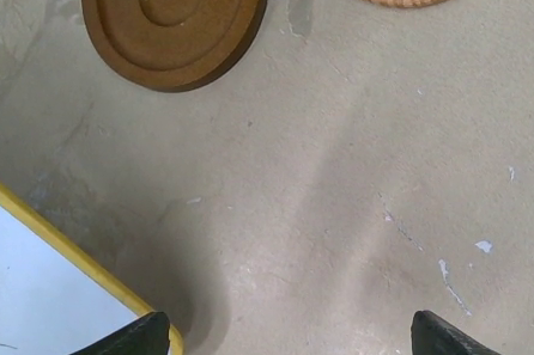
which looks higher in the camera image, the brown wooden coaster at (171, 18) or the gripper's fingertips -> The brown wooden coaster at (171, 18)
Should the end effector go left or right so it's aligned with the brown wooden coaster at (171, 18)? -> Left
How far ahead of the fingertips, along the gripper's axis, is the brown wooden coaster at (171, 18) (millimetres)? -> 183 millimetres
